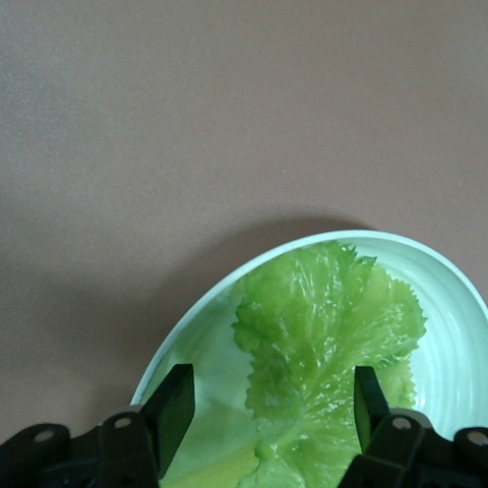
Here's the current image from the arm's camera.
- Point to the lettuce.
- x=325, y=337
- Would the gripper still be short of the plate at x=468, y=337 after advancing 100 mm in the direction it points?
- no
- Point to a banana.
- not in frame
